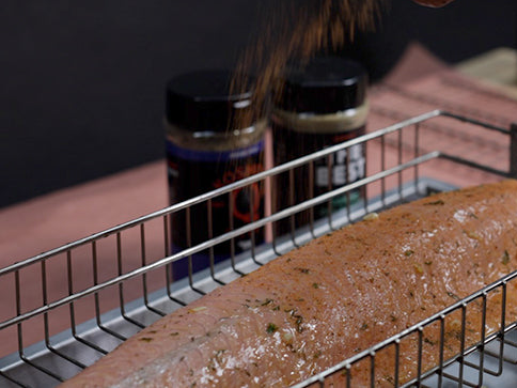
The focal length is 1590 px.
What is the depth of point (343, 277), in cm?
104.8
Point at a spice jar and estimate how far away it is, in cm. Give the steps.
Position in the image: (212, 163)
Edges: (209, 265), (212, 71)
Apparent size = sqrt((212 - 209)^2 + (265 - 71)^2) = 194 px
Real size: about 14.2 cm
Distance from the camera = focal length * real size / apparent size = 1590 * 14.2 / 194 = 116.4 cm
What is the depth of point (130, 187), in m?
1.406
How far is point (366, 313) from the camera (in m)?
1.038
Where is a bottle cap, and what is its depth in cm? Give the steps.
Position in the image: (210, 102)
Edges: (165, 96), (264, 108)
Apparent size = sqrt((264 - 165)^2 + (108 - 96)^2) = 100 px
Real size: about 7.2 cm
Distance from the camera = focal length * real size / apparent size = 1590 * 7.2 / 100 = 114.5 cm
